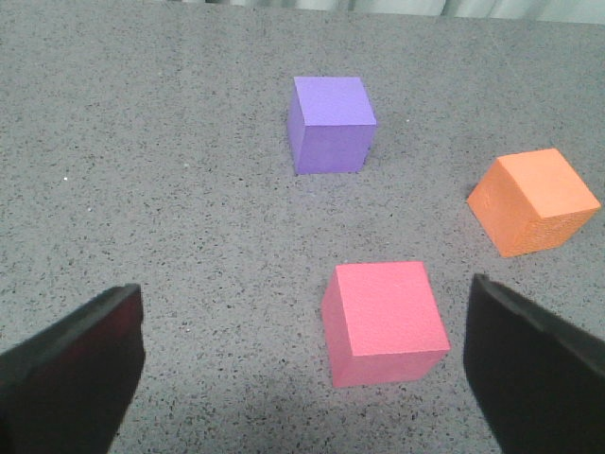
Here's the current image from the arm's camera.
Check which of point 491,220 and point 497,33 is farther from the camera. That would be point 497,33.
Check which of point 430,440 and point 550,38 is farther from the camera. That would be point 550,38.
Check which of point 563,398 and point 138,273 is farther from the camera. That would be point 138,273.
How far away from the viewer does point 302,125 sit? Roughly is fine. Close to 381 millimeters.
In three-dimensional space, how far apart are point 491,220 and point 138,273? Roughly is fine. The distance is about 286 millimeters.
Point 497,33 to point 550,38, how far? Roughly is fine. That's roughly 75 millimeters.
